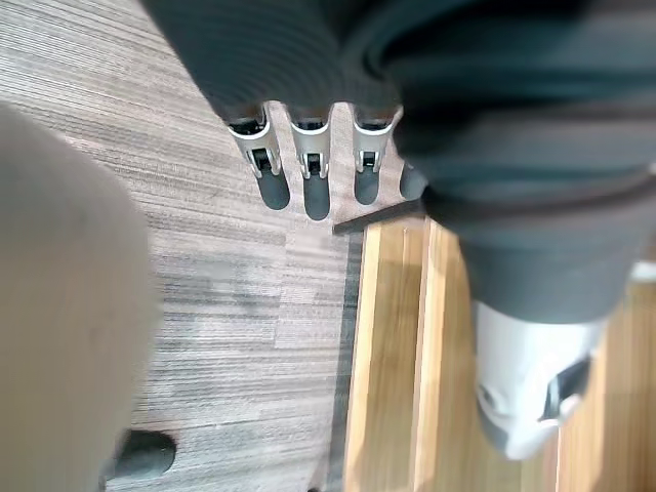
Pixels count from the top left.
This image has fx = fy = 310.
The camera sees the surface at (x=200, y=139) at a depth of 20.8 in.
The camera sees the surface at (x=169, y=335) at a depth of 19.5 in.
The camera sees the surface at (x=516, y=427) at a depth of 2.4 in.
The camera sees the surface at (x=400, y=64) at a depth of 2.1 in.
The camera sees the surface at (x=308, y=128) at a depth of 4.9 in.
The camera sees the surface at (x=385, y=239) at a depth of 22.2 in.
